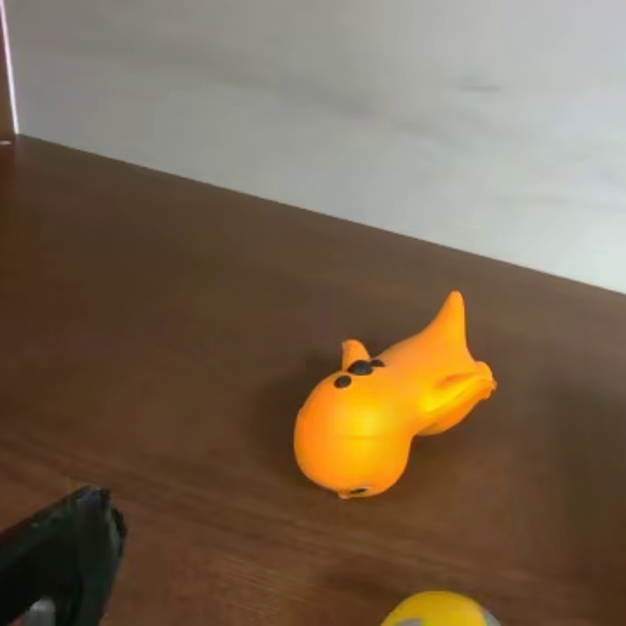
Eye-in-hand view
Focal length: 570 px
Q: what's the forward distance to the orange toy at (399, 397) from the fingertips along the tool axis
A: about 17.8 cm
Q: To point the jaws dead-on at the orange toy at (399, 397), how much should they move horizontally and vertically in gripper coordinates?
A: right by 0.4 cm, down by 9.8 cm
